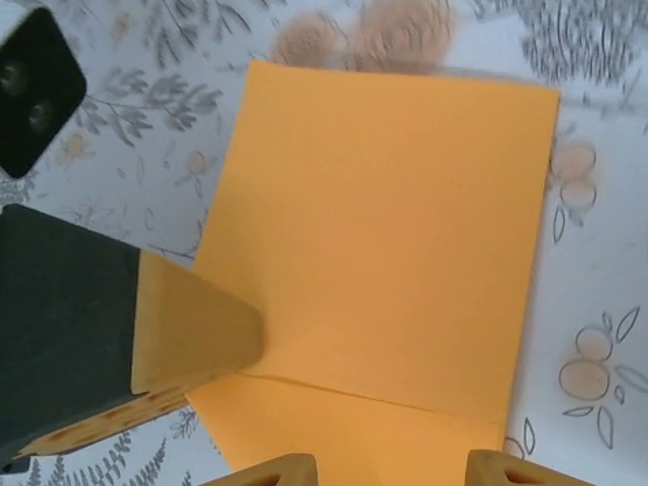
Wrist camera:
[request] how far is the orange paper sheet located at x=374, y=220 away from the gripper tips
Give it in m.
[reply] 0.092
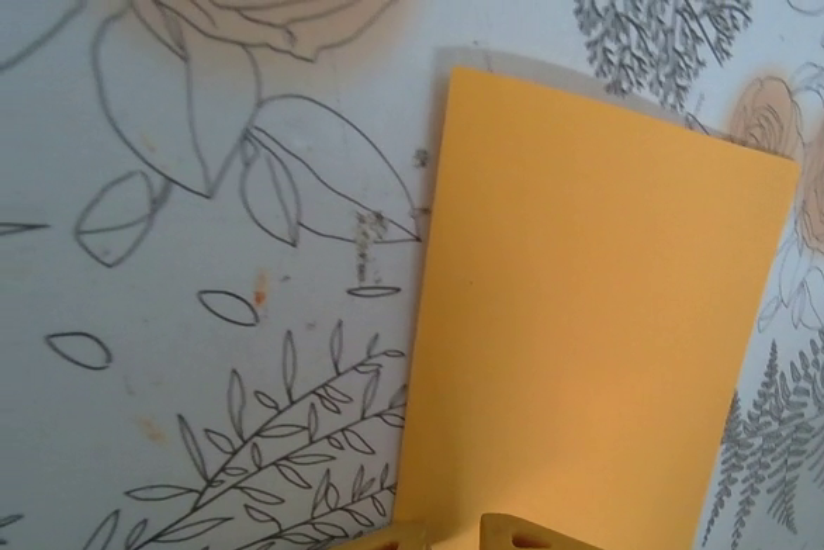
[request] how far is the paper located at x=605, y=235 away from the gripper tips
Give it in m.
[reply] 0.059
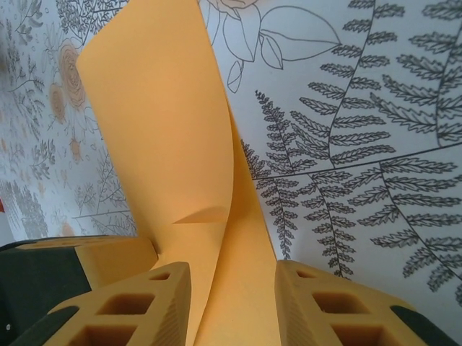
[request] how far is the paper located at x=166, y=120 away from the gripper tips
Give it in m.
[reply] 0.073
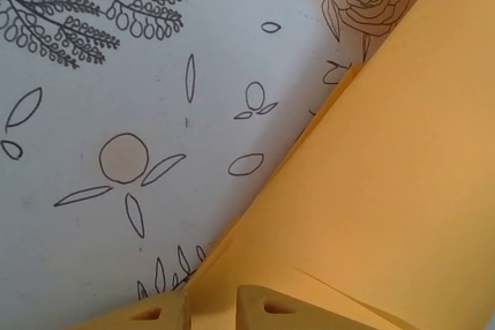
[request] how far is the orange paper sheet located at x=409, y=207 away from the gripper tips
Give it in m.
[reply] 0.057
